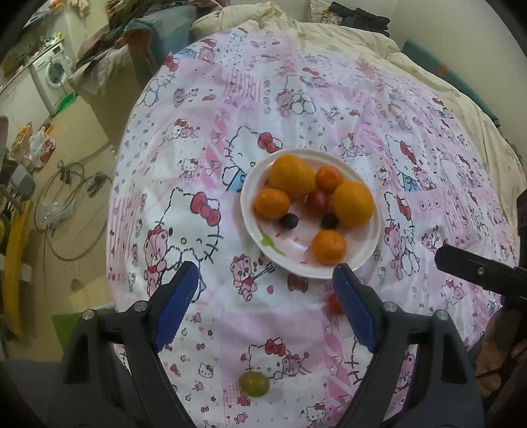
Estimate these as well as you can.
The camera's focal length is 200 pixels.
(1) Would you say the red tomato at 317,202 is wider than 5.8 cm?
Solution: no
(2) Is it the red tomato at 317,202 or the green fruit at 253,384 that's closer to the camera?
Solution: green fruit
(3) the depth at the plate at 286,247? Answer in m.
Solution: 0.249
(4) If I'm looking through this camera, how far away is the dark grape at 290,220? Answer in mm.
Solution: 255
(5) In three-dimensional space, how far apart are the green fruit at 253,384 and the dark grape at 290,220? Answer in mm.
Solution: 198
